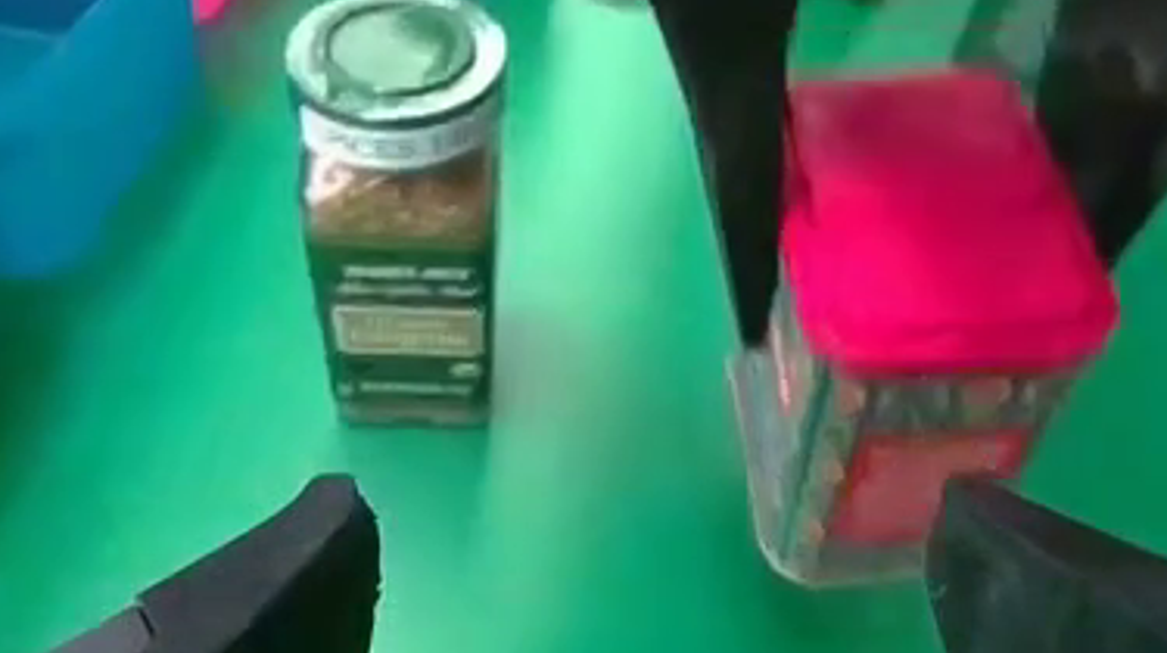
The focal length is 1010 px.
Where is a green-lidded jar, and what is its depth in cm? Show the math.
Pixel: (399, 48)
Opposite edges: (303, 205), (496, 205)
Apparent size = 496 - 303 = 193 px
Actual size ~ 4.1 cm
Distance = focal length * actual size / apparent size = 1010 * 4.1 / 193 = 21.5 cm
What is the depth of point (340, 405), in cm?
27.0
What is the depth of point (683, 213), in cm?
33.8
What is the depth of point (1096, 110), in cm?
17.9
